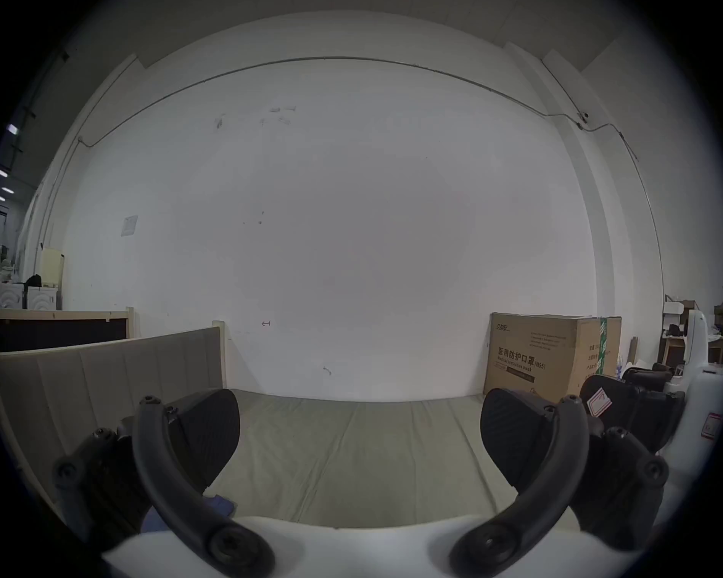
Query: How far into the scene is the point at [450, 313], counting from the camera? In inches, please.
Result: The point at [450, 313] sits 43.9in from the camera.
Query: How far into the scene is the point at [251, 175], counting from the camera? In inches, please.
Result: The point at [251, 175] sits 43.2in from the camera.
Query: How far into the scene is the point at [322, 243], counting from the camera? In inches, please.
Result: The point at [322, 243] sits 43.1in from the camera.
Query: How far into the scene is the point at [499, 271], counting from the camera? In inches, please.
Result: The point at [499, 271] sits 44.9in from the camera.
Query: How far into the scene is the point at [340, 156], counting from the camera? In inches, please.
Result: The point at [340, 156] sits 44.6in from the camera.
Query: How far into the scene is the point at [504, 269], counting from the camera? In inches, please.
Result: The point at [504, 269] sits 45.0in from the camera.
